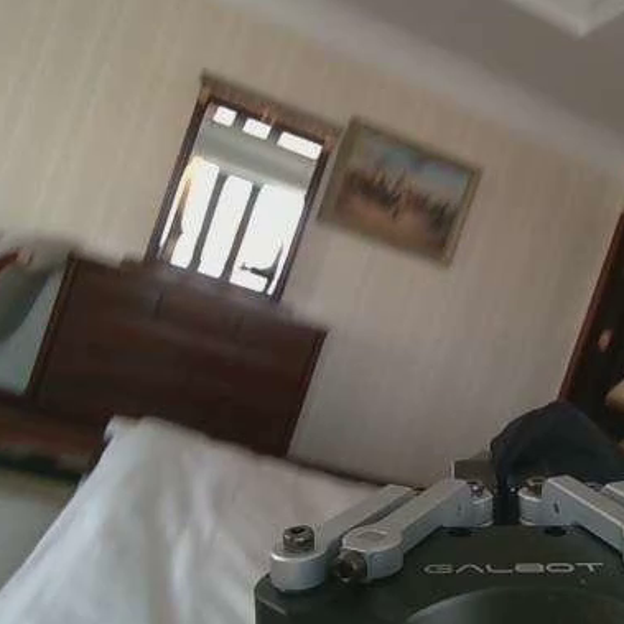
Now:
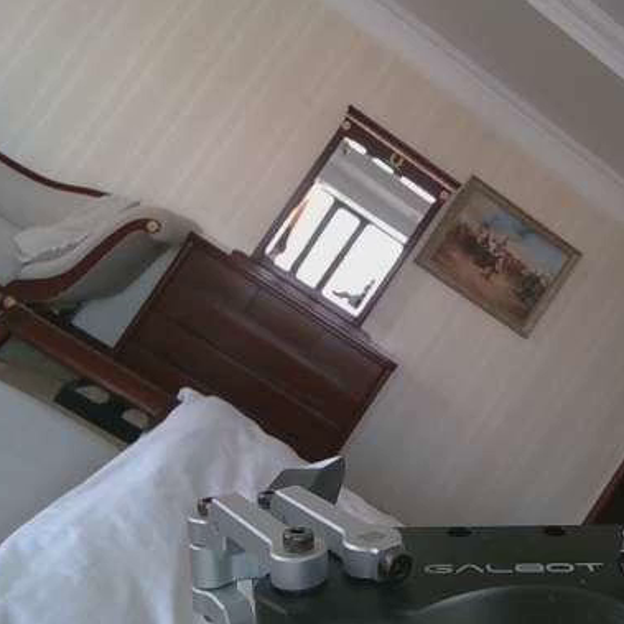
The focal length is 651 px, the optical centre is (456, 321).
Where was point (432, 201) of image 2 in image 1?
[317, 153]
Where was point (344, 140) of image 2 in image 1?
[209, 109]
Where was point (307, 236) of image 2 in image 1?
[200, 216]
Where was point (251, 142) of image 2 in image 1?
[106, 137]
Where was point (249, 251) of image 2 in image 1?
[140, 254]
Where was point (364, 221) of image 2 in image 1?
[256, 184]
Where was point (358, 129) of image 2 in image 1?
[219, 94]
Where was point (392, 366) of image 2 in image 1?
[323, 333]
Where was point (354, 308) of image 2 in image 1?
[269, 282]
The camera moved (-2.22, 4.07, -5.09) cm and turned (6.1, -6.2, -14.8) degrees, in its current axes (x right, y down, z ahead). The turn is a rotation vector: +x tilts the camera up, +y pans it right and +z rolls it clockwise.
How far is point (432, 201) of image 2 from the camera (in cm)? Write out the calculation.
Match in image 1: (317, 153)
Lens distortion: small
Corrected for the turn = (317, 153) rotated by (-6.1, 6.2, 14.8) degrees = (428, 207)
Parallax in y = 207 − 201 = 6 px, too small to triangulate
Depth by eye ≈ 355.6 cm
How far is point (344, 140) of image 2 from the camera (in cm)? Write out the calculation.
Match in image 1: (209, 109)
Lens distortion: small
Corrected for the turn = (209, 109) rotated by (-6.1, 6.2, 14.8) degrees = (342, 144)
Parallax in y = 144 − 140 = 4 px, too small to triangulate
Depth by eye ≈ 344.0 cm
